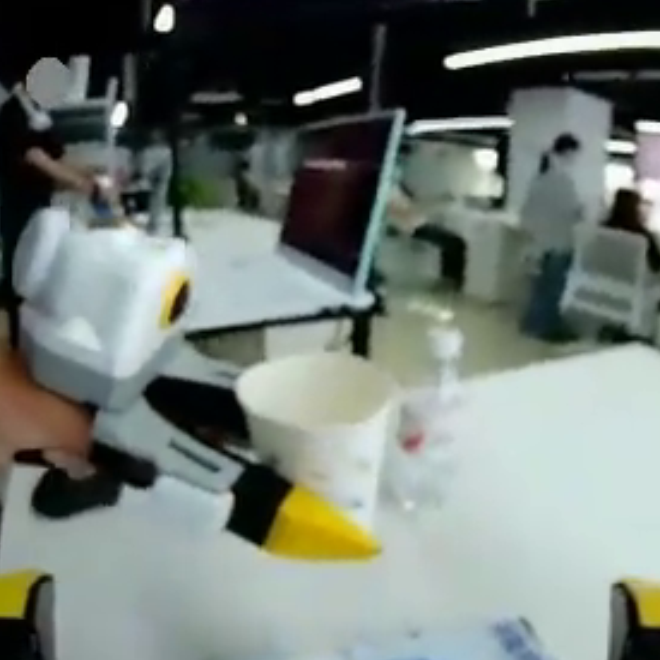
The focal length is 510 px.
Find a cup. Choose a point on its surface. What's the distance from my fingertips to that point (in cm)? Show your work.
Where the fingertips would meet: at (365, 568), depth ~ 12.8 cm
Cup: at (318, 411), depth ~ 23.6 cm
Ahead = object depth - fingertip depth = 23.6 - 12.8 = 10.8 cm
Right of the fingertips ~ -1.4 cm
Down from the fingertips ~ -3.2 cm
Straight-line distance = sqrt(ahead**2 + right**2 + down**2) = sqrt(10.8**2 + (-1.4)**2 + (-3.2)**2) = 11.4 cm
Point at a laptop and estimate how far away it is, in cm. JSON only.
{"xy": [318, 267], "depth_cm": 74.0}
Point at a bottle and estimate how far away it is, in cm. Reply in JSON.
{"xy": [426, 459], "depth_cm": 44.8}
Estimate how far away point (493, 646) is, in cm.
30.4
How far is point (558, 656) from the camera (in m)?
0.30
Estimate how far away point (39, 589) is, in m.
0.09
